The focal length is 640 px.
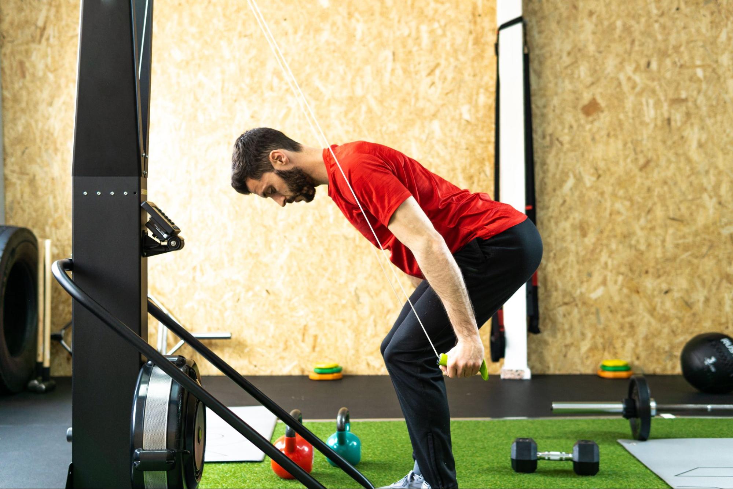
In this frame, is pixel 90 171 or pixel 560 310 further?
pixel 560 310

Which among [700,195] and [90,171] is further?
[700,195]

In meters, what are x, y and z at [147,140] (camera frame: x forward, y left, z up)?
(1.61, 0.55, 0.26)

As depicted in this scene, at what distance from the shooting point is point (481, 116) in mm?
4160

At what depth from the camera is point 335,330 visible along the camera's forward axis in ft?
13.8

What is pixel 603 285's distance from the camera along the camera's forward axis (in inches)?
164

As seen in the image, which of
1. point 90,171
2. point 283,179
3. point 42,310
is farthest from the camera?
point 42,310

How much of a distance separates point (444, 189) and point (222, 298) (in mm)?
2599

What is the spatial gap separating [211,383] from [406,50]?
2451 mm

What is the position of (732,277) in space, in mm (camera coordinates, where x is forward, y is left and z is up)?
(4129, -2368, -213)

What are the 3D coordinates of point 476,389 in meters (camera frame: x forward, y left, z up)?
(3.74, -0.64, -0.85)

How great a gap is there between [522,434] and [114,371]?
1899 millimetres

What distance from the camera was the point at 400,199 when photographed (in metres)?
1.57

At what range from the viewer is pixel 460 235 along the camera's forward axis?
189 centimetres

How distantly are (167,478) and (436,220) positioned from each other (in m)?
1.00

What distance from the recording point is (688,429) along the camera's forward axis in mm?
2828

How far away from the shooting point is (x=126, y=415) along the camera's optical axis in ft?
5.04

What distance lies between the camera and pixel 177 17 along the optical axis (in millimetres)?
4137

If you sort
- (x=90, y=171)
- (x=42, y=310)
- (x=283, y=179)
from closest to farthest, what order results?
(x=90, y=171) → (x=283, y=179) → (x=42, y=310)

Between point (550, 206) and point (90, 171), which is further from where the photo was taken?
point (550, 206)

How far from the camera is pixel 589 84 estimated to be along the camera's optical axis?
13.6 feet

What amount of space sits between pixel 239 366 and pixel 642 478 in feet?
8.68

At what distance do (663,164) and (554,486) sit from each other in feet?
8.82
